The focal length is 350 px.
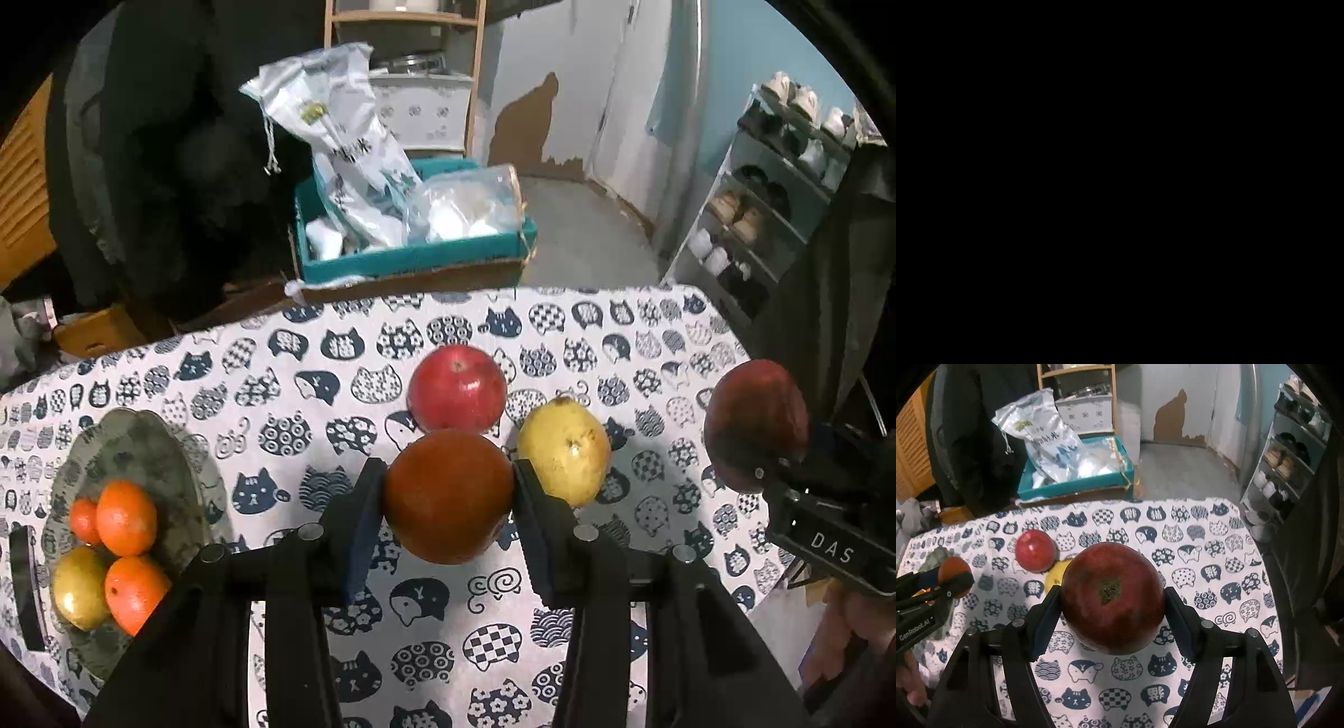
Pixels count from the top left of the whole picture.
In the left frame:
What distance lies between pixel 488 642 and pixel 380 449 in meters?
0.165

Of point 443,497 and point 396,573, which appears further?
point 396,573

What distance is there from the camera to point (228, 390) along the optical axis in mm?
249

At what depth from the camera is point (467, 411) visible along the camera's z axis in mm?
233

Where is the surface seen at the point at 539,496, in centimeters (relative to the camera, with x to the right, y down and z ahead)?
(2.7, 3.4, 9.2)

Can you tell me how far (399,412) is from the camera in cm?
27.5

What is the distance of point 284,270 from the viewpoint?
650 millimetres

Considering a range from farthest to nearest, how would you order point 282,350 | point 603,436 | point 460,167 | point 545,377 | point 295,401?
1. point 460,167
2. point 545,377
3. point 282,350
4. point 295,401
5. point 603,436

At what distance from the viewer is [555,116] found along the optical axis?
1.229m

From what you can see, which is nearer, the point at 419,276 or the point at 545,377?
the point at 545,377

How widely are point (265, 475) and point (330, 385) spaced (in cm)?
9.5

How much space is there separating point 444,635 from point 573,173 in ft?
6.506

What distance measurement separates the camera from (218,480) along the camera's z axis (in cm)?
21.5

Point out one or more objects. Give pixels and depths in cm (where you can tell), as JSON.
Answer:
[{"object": "dark coat", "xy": [169, 169]}, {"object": "teal box", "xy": [415, 258], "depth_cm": 44.2}, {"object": "red apple", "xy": [457, 388], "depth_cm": 23.2}, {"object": "cat-print tablecloth", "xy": [314, 403], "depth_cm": 25.5}, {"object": "grey plate", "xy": [151, 448]}, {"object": "yellow pear", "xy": [563, 451], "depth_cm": 21.7}]

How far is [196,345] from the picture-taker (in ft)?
0.895

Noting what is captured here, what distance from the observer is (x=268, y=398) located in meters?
0.246

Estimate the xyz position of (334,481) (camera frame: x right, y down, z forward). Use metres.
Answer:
(-0.080, 0.074, 0.229)

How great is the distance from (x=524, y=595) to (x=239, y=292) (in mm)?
787
